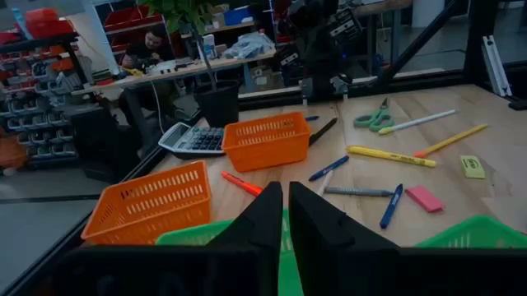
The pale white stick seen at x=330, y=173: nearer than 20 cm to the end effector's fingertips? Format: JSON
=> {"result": false}
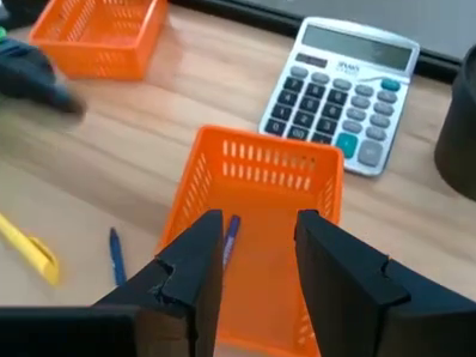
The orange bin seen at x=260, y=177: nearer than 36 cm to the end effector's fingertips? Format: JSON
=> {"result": true}
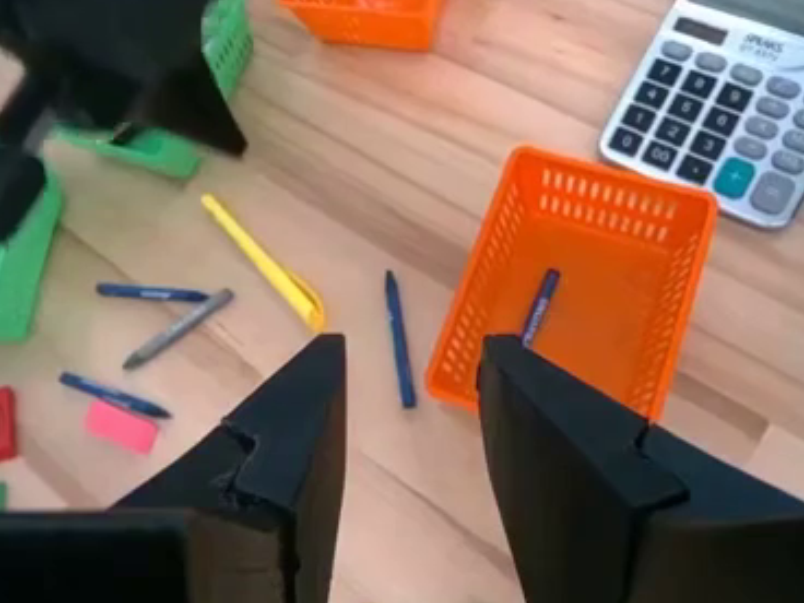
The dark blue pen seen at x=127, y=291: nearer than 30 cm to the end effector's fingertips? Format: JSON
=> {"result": false}
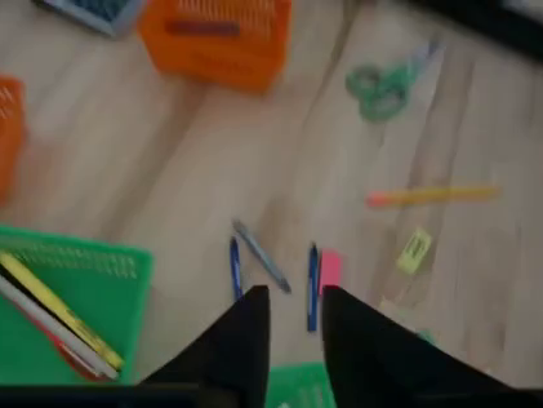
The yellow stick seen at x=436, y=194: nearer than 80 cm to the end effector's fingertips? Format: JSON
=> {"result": true}
